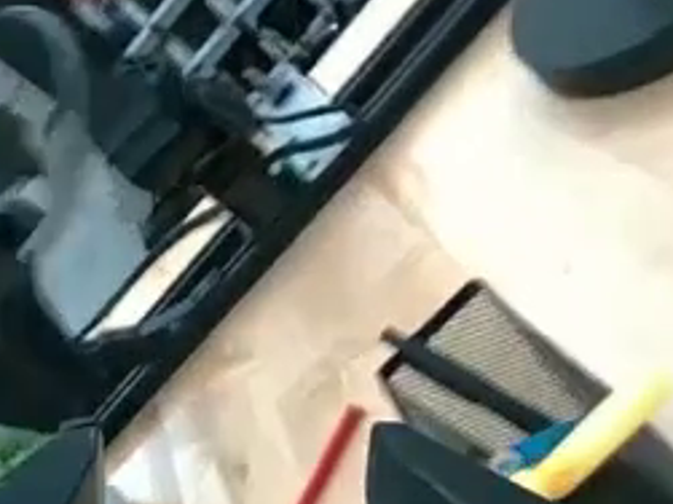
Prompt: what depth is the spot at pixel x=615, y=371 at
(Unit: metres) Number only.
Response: 0.403

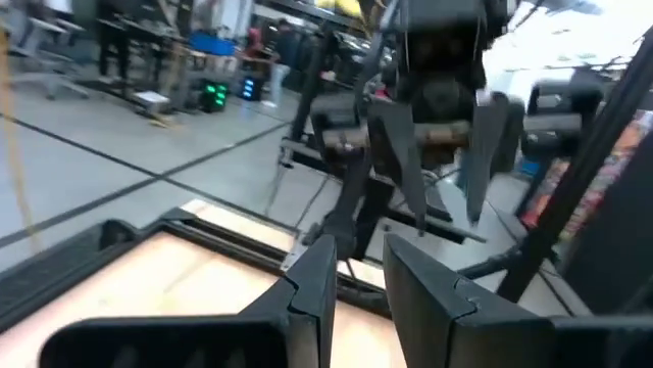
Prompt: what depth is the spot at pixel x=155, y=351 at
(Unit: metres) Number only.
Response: 0.036

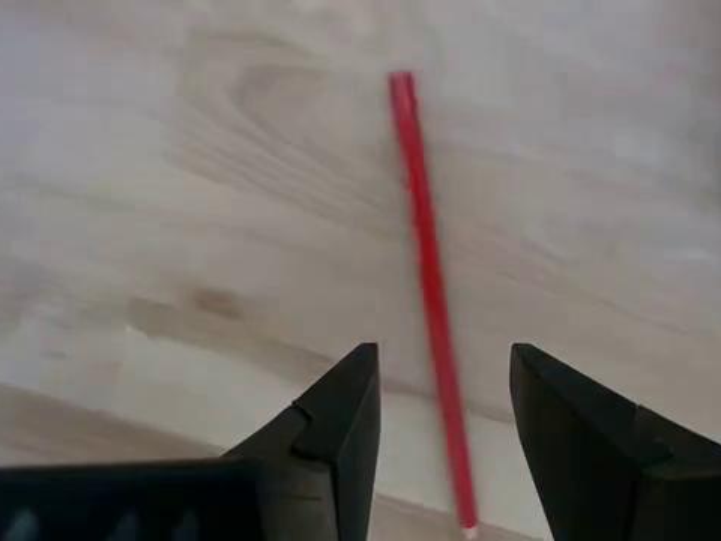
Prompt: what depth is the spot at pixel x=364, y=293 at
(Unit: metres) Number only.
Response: 0.169

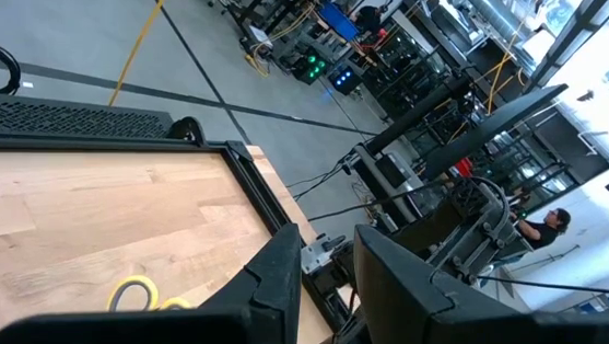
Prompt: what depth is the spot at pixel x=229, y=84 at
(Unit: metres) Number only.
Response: 3.292

